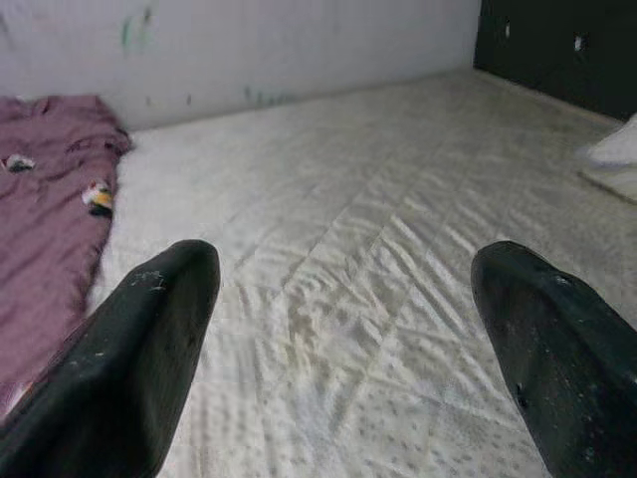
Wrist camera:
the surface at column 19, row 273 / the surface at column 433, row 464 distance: 0.700 meters
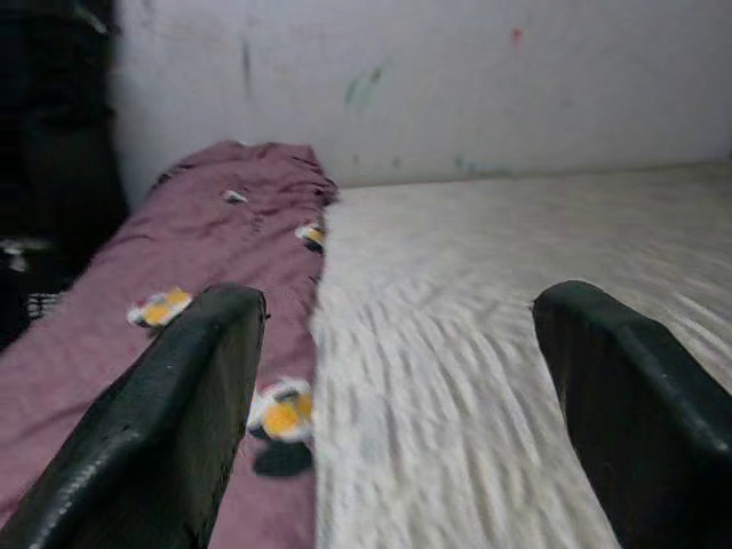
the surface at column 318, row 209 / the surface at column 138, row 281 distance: 0.423 meters
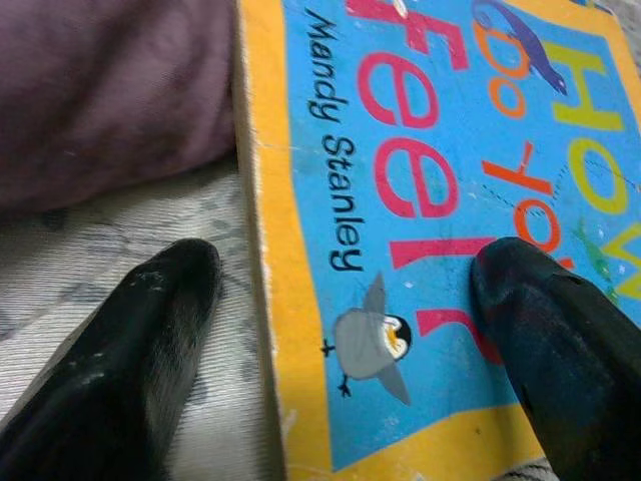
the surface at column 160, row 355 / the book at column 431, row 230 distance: 0.070 meters
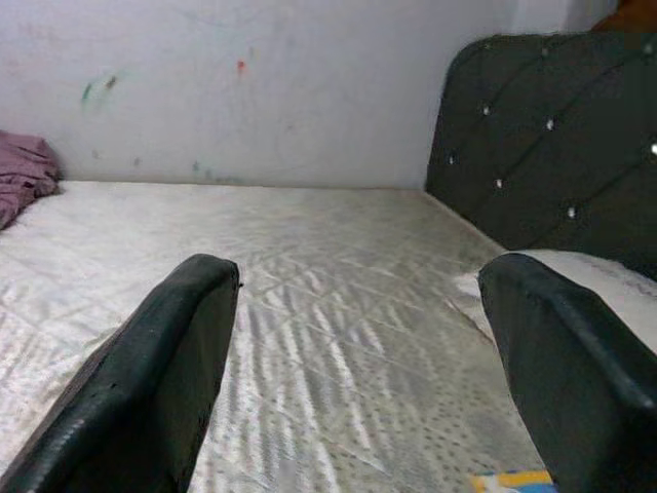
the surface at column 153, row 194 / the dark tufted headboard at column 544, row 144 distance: 1.074 meters
